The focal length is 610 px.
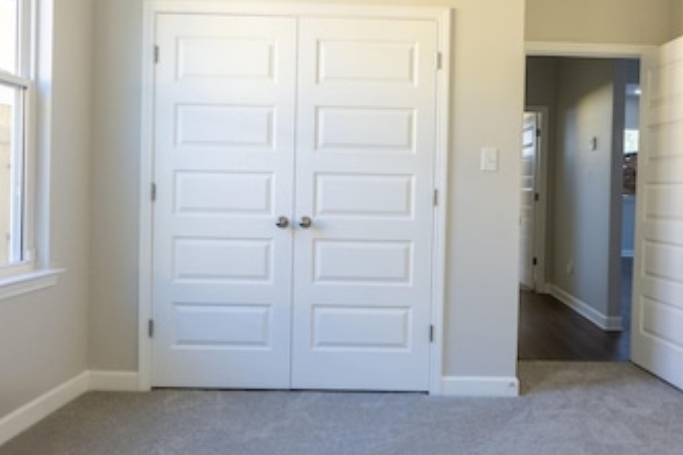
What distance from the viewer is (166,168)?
3.28 metres

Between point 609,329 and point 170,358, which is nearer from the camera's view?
point 170,358

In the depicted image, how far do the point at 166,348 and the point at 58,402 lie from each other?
1.72ft

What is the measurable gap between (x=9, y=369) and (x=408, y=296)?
1.80m

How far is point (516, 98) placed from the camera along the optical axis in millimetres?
3070

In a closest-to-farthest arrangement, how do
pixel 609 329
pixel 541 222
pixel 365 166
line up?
1. pixel 365 166
2. pixel 609 329
3. pixel 541 222

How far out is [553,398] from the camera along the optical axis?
10.2 feet

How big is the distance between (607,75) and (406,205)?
2.74 metres

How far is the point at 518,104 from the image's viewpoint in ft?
10.1

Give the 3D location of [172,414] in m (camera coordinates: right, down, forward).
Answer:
(-0.77, 0.87, 3.01)

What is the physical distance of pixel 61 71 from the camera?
3.01 m

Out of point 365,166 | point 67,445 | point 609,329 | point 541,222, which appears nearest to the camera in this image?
point 67,445

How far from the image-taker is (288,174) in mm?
3209

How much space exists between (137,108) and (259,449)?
1.82 meters

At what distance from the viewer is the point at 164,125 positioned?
326cm

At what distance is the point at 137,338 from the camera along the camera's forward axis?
3377 mm

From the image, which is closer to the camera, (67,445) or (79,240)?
(67,445)

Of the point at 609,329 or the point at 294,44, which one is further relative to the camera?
the point at 609,329

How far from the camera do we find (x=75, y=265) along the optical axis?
3.25m

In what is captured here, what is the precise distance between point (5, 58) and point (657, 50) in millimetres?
3405

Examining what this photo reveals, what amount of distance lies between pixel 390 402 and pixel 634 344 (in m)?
1.75

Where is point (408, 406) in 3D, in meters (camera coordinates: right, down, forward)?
(0.35, 0.88, 3.04)

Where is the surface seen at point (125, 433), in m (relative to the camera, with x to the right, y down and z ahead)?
(-0.91, 0.88, 2.80)
